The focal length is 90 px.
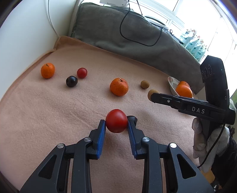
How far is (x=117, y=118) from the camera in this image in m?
0.11

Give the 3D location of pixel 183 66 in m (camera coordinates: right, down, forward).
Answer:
(0.329, -0.162, 0.345)

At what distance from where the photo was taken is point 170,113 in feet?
0.73

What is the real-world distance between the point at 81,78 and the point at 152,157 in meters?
0.20

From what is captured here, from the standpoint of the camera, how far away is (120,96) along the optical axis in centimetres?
19.8

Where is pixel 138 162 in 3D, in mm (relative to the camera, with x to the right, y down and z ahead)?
(34, 98, 112)

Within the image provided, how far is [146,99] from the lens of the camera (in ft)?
0.74

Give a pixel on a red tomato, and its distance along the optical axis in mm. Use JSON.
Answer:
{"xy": [116, 121], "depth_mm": 111}

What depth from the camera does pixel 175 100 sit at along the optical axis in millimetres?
114

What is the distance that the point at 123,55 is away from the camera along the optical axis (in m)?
0.33

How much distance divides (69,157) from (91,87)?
5.82 inches

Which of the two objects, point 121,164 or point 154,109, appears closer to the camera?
point 121,164

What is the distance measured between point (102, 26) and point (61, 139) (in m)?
0.37

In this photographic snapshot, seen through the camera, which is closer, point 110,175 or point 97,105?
point 110,175

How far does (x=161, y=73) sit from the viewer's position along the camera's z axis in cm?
37.9

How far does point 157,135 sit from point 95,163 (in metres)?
0.13

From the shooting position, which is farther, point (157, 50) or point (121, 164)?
point (157, 50)

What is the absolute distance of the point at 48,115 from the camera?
0.11 m
